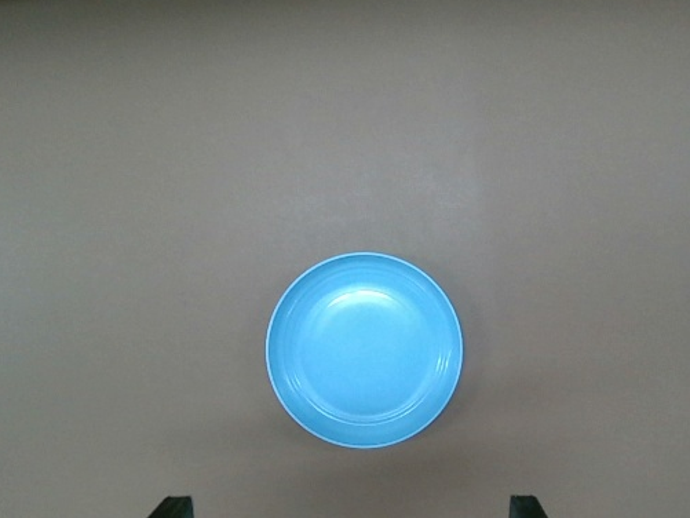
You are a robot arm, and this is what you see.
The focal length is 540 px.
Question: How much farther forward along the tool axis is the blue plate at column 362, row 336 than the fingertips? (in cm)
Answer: 39 centimetres ahead.

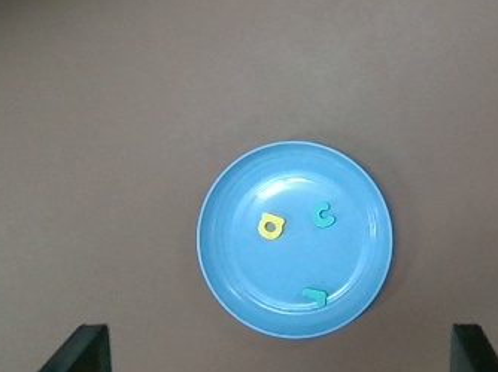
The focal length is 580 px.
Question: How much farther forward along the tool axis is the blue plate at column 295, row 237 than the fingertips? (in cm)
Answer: 43 centimetres ahead.

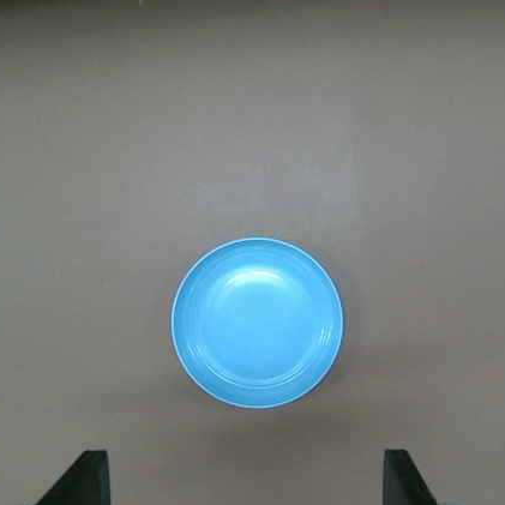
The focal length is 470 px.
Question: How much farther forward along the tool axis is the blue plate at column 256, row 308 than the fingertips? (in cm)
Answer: 39 centimetres ahead.

